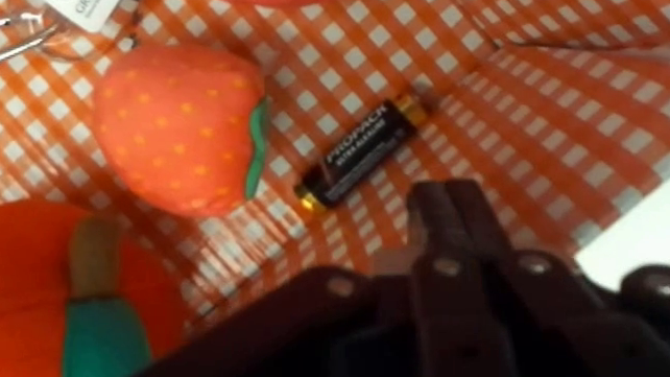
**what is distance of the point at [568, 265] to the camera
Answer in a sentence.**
The point at [568, 265] sits 133 mm from the camera.

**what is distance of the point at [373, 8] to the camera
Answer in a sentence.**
The point at [373, 8] sits 251 mm from the camera.

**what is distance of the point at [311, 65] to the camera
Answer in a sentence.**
The point at [311, 65] sits 255 mm from the camera.

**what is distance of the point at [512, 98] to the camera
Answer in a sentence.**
The point at [512, 98] sits 217 mm from the camera.

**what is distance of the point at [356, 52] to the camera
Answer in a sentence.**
The point at [356, 52] sits 254 mm from the camera.

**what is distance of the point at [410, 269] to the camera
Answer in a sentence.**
The point at [410, 269] sits 130 mm from the camera.

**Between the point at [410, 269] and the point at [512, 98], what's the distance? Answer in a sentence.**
The vector from the point at [410, 269] to the point at [512, 98] has a length of 103 mm.

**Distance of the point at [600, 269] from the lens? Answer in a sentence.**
The camera sees the point at [600, 269] at a depth of 265 mm.

